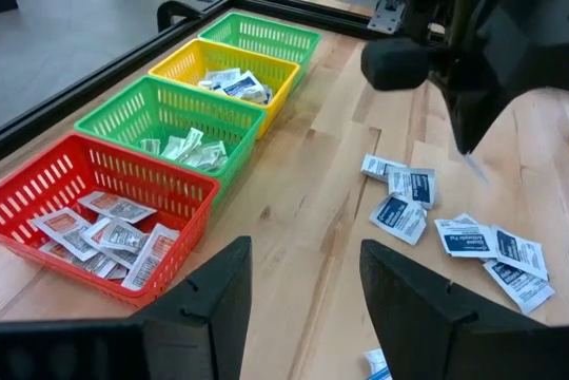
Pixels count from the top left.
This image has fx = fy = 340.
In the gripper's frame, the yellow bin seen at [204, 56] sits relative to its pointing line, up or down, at 7.3 cm up.
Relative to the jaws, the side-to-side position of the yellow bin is 11.3 cm left.
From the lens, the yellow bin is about 46.5 cm away.
